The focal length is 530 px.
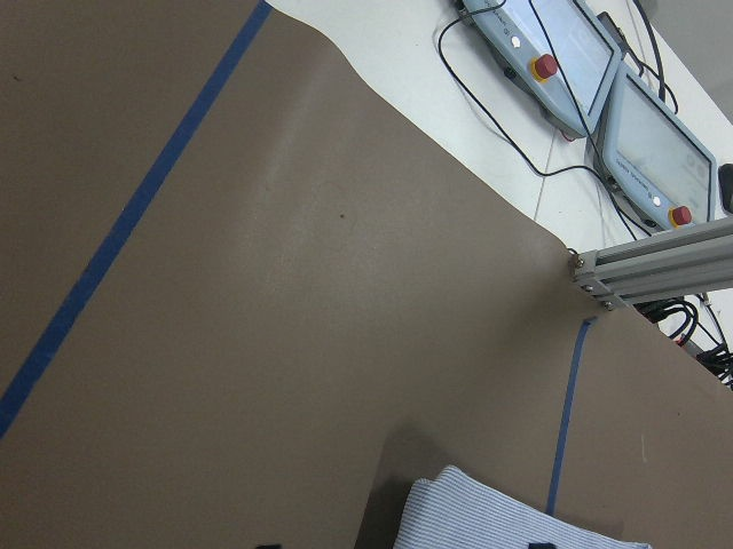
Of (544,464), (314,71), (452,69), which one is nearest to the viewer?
(314,71)

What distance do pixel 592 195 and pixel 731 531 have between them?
0.455 meters

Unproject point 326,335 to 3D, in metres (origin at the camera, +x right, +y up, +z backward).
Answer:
(-0.028, -0.040, -0.367)

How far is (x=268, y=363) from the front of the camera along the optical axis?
1.114ft

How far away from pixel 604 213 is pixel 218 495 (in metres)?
0.680

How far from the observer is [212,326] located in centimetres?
32.4

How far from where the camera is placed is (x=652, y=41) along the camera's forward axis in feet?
3.232

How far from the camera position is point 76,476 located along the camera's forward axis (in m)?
0.270

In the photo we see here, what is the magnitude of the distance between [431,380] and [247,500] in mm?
162

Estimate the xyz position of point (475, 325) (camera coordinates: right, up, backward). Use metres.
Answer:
(0.091, -0.040, -0.448)

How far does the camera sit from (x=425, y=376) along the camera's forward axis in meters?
0.408

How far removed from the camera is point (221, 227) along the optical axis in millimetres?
340

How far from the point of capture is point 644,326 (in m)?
0.591

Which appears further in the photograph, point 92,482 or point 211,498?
point 211,498

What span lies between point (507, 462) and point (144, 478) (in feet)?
0.931

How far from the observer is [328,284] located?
14.79 inches

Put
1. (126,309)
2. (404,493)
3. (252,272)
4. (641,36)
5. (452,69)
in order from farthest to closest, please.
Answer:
(641,36)
(452,69)
(404,493)
(252,272)
(126,309)

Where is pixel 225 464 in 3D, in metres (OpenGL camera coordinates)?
(-0.083, -0.110, -0.312)

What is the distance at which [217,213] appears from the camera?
340 mm

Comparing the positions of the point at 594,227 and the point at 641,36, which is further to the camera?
the point at 641,36

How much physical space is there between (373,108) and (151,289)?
0.757 ft

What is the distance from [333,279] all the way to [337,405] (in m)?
0.087

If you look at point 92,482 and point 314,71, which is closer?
point 92,482
